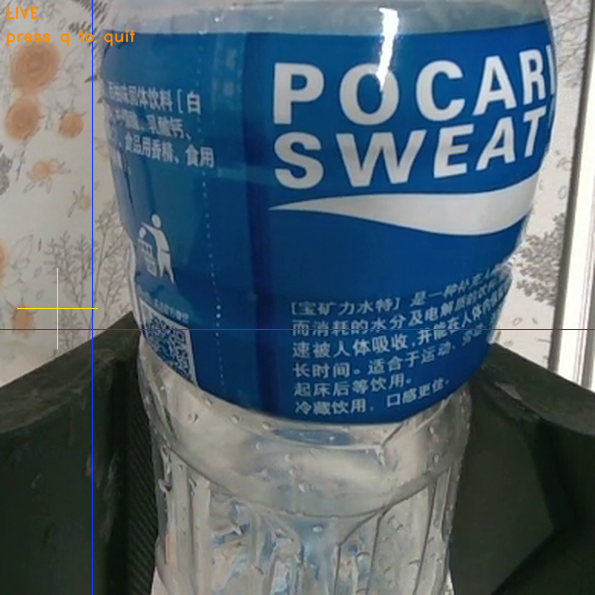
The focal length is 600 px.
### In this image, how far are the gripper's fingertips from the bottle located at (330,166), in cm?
approx. 9.1 centimeters

